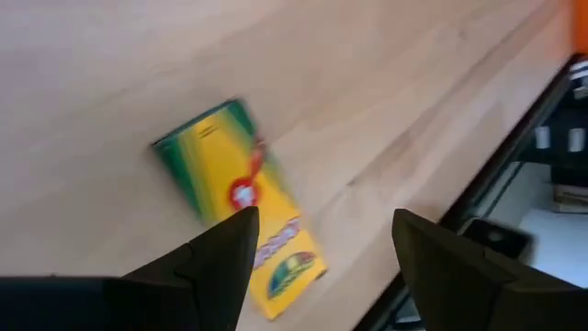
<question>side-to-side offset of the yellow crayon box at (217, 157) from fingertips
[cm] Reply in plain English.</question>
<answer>Seen from the wrist camera, the yellow crayon box at (217, 157) is offset from the fingertips by 4.1 cm to the left.</answer>
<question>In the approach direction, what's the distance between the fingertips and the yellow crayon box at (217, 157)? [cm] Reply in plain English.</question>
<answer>Ignoring sideways offset, the yellow crayon box at (217, 157) is ahead of the fingertips along the tool axis by 1.5 cm.</answer>
